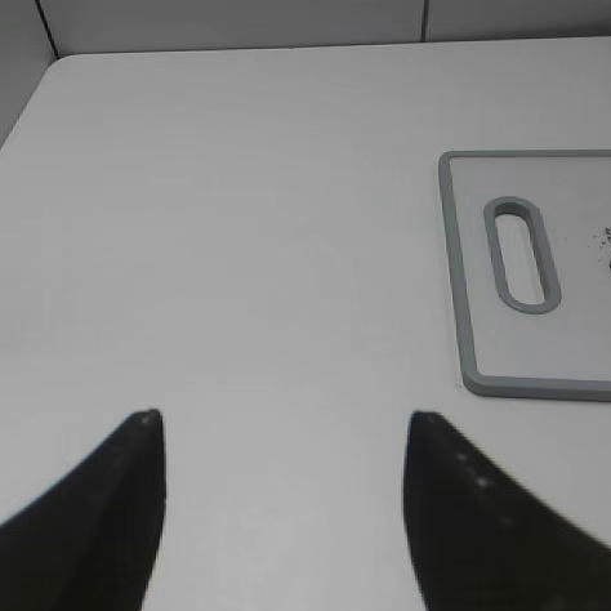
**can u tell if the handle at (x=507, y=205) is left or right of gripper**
Right

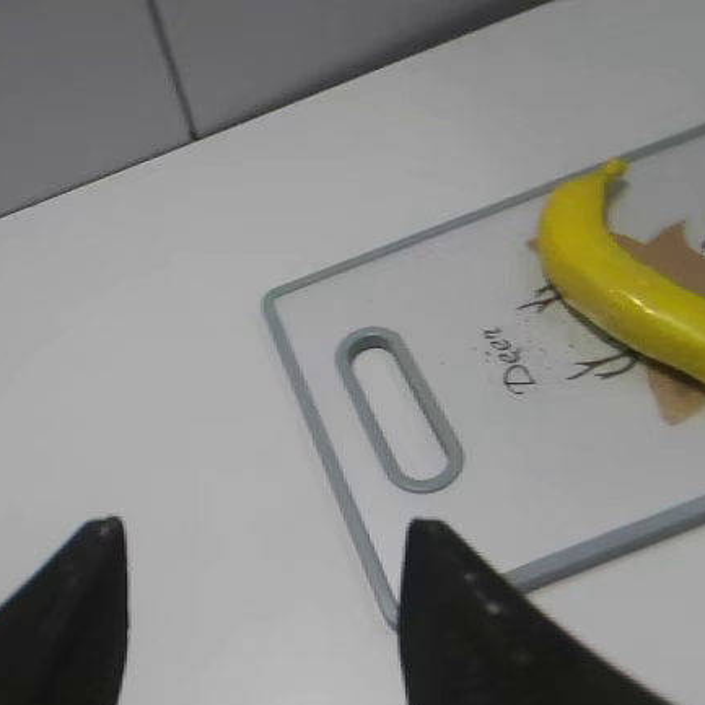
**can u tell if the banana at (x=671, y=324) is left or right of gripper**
Right

